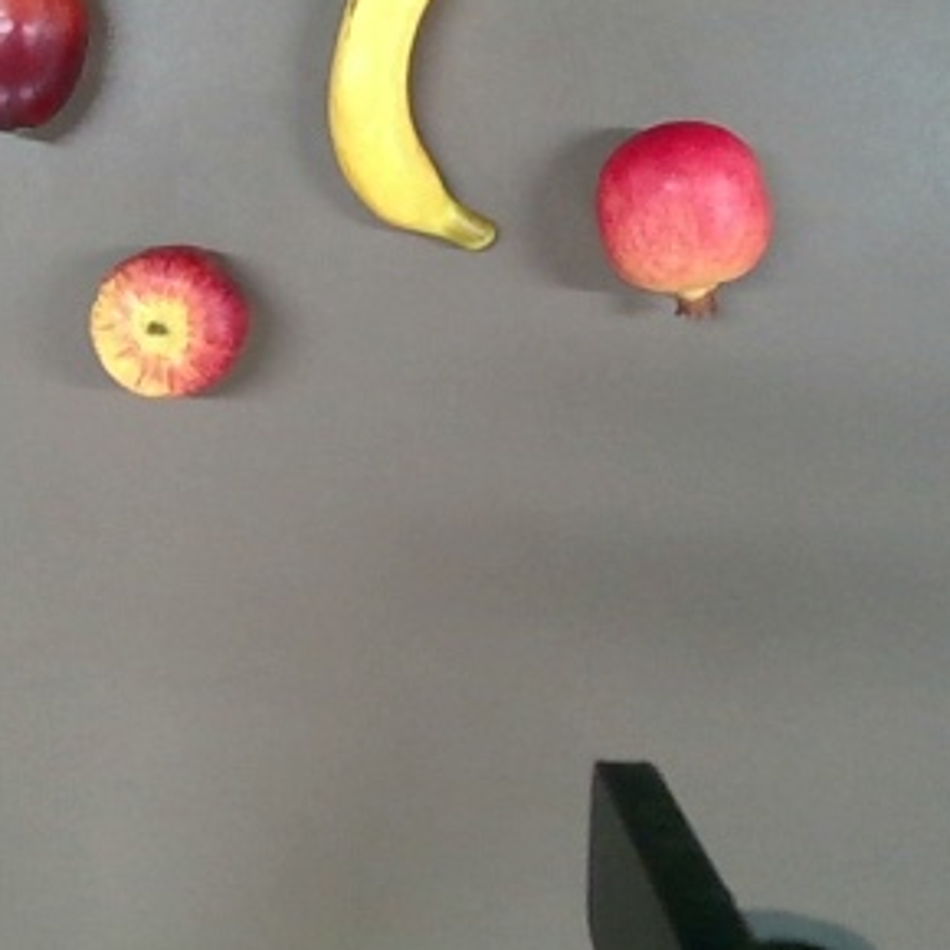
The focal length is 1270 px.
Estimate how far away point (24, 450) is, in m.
0.644
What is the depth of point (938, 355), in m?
0.615
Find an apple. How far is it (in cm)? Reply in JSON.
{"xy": [168, 322], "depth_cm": 56.7}
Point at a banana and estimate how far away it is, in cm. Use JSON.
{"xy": [391, 40], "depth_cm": 57.1}
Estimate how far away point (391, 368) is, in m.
0.630
